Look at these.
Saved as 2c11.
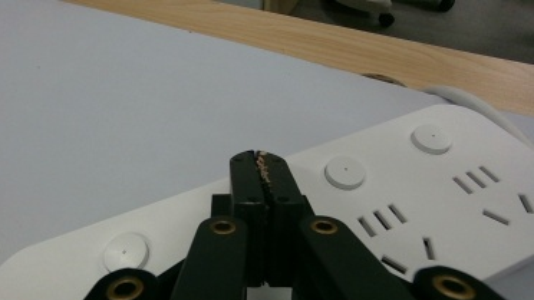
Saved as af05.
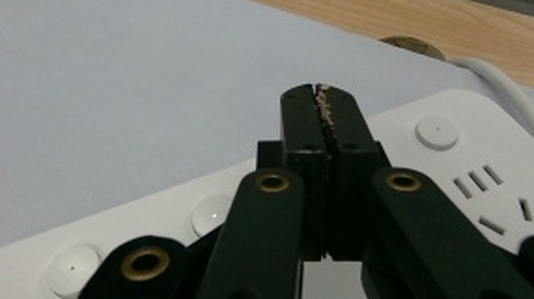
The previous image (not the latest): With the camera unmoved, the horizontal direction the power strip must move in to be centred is left.
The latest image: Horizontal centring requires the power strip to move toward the right.
